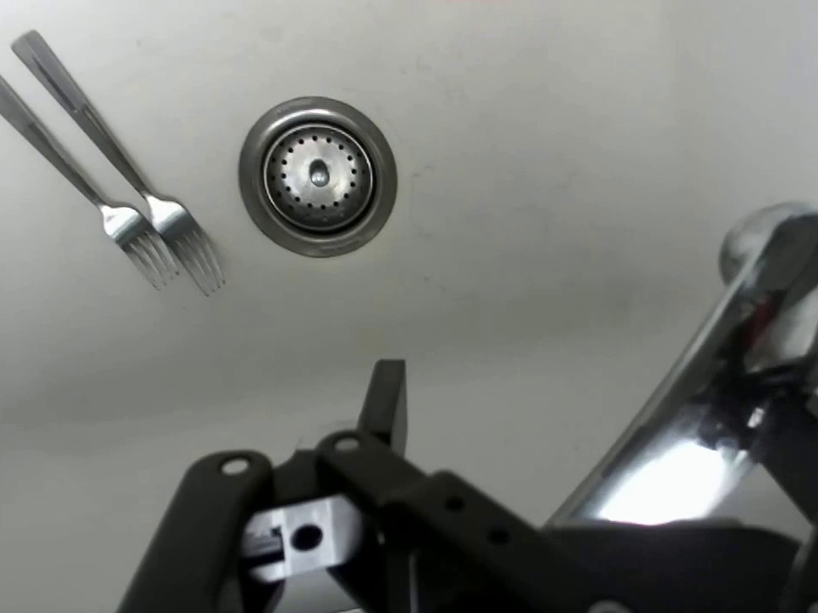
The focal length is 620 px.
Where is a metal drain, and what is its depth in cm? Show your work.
Pixel: (318, 164)
Edge pixels: (305, 98), (330, 255)
Span in pixels = √((330 - 305)² + (255 - 98)²) = 159 px
Real span ≈ 11.4 cm
Distance from the camera = focal length × real span / span in pixels = 620 × 11.4 / 159 = 44.5 cm
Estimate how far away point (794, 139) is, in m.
0.47
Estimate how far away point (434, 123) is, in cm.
45.7
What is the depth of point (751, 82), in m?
0.46
